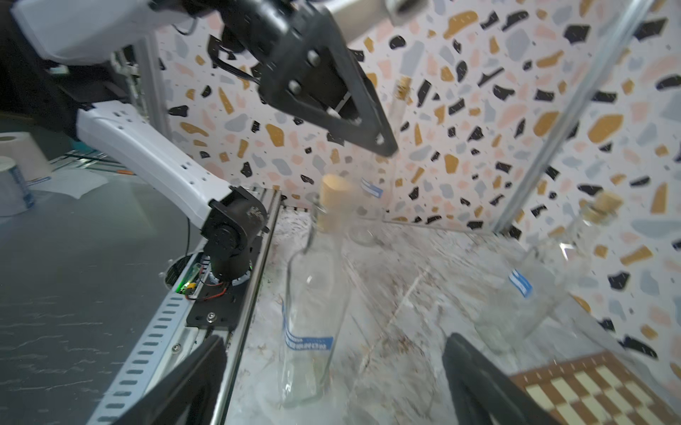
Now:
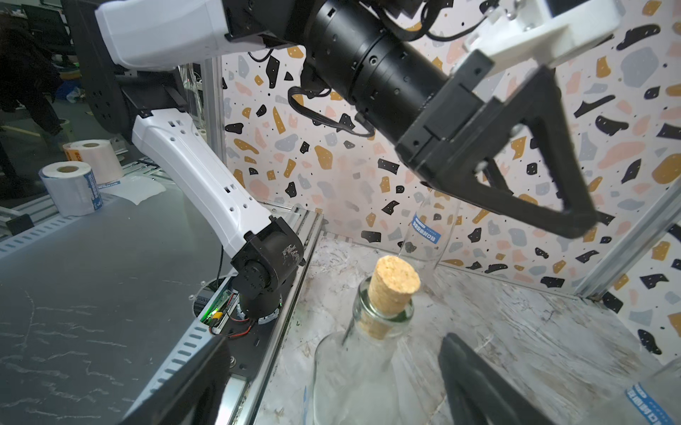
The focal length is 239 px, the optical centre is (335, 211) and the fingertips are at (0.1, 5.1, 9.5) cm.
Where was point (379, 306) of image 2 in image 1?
[327, 205]
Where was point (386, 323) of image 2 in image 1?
[333, 215]
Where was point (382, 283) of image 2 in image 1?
[328, 187]
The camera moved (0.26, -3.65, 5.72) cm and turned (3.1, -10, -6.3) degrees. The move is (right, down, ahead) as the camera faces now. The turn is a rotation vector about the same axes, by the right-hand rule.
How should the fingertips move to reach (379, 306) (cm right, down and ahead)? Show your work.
Match in image 1: (327, 205)
Lens distortion: small
Without the rotation = (327, 205) rotated by (-3.1, 10, 6.3) degrees = (369, 219)
Shift in y = 219 − 306 = -87 px
Pixels from centre = 219 − 211 = 8 px
Depth = (focal length × move down − pixels from centre × move ahead) ÷ shift = (239 × (-3.65) − 8 × 5.72) ÷ (-87) = (-872.35 − 45.76) ÷ (-87) = -918.11 ÷ (-87) = 10.6 cm
Right of the camera ≈ 1.9 cm
Down from the camera ≈ 4.0 cm
From the fingertips = (right, down, depth) − fingertips = (1.9, 4.0, 10.6) − (0.1, 5.1, 9.5) = (1.8, -1.1, 1.1) cm
If I closed now, would that point be between the fingertips? maybe
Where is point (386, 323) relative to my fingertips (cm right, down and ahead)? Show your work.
Match in image 1: (333, 215)
Lens distortion: small
Without the rotation = (333, 215) rotated by (-3.1, 10, 6.3) degrees = (374, 230)
Shift in y = 230 − 323 = -93 px
Pixels from centre = 230 − 211 = 19 px
Depth = (focal length × move down − pixels from centre × move ahead) ÷ shift = (239 × (-3.65) − 19 × 5.72) ÷ (-93) = (-872.35 − 108.68) ÷ (-93) = -981.03 ÷ (-93) = 10.5 cm
Right of the camera ≈ 2.2 cm
Down from the camera ≈ 4.6 cm
From the fingertips = (right, down, depth) − fingertips = (2.2, 4.6, 10.5) − (0.1, 5.1, 9.5) = (2.1, -0.5, 1.0) cm
If I closed now, would that point be between the fingertips? maybe
